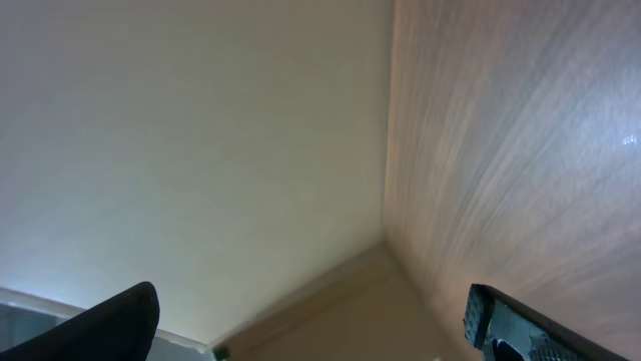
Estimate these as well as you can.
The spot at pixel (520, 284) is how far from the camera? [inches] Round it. 20 in.
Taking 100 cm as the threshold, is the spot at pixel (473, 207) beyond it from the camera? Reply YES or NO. NO.
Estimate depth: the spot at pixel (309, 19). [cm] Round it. 42 cm.
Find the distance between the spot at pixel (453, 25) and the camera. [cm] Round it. 37 cm.
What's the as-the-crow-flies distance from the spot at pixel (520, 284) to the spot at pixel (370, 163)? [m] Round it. 0.39 m.
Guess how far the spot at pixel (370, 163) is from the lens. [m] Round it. 0.77 m.
